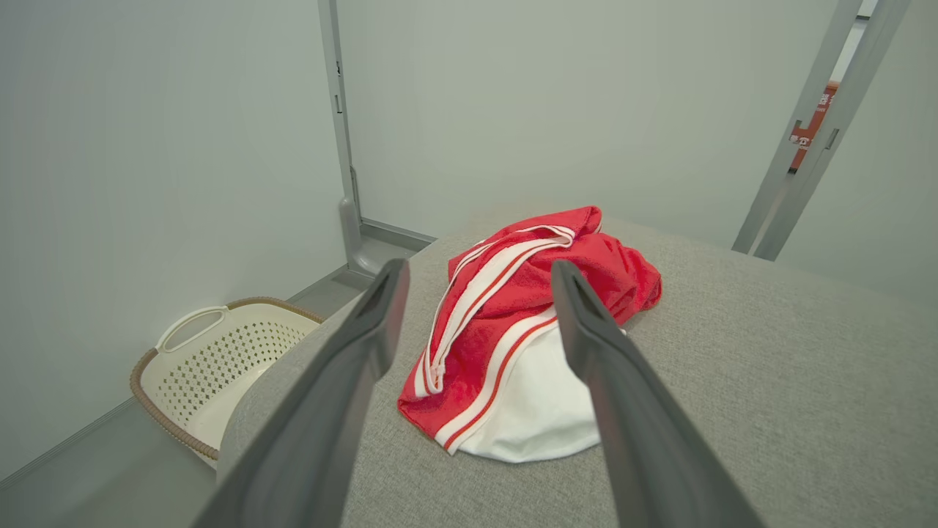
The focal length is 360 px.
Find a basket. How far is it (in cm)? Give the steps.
Position in the image: (193, 378)
Endpoints: (165, 430), (262, 298)
Size in pixels = √((262 − 165)² + (430 − 298)²) = 164 px
True size ≈ 25.2 cm
Distance from the camera = focal length × true size ÷ size in pixels = 360 × 25.2 ÷ 164 = 55.3 cm
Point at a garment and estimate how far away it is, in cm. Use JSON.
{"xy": [493, 398], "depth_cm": 23.6}
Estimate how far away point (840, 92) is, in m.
0.543
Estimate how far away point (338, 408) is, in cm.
6.4
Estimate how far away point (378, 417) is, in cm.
25.0
